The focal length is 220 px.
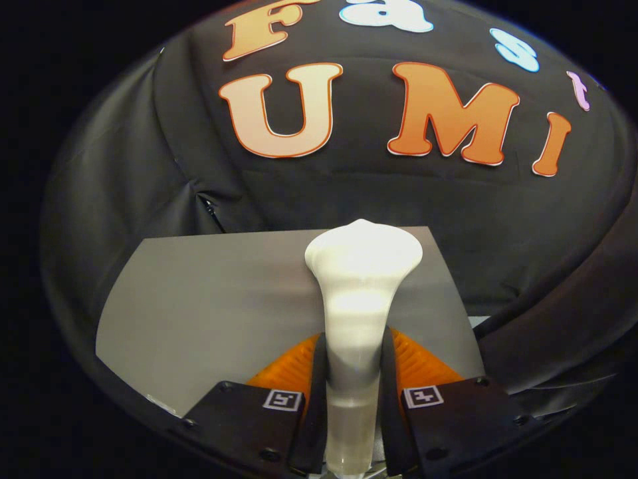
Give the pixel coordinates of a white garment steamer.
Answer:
(358, 293)

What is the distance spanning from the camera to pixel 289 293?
25.3 centimetres

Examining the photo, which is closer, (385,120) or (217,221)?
(385,120)

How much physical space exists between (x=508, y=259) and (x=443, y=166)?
66.3 cm

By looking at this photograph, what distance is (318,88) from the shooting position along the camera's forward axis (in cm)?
48.5

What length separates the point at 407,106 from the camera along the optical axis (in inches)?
17.78

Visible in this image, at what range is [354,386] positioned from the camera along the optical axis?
0.346ft

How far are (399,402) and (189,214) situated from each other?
3.364 feet

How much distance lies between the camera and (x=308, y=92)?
1.639 feet

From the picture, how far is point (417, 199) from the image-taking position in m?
0.669

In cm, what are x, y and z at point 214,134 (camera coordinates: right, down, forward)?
(-41.6, -45.4, 66.5)

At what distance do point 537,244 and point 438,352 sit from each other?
101.3 cm

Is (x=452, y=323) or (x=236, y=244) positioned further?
(x=236, y=244)

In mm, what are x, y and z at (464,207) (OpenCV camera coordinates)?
(505, -138, 634)

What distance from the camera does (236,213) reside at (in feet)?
3.195

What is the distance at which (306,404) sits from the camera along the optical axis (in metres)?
0.064

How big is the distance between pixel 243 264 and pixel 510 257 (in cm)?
108.8

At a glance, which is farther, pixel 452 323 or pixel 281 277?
pixel 281 277
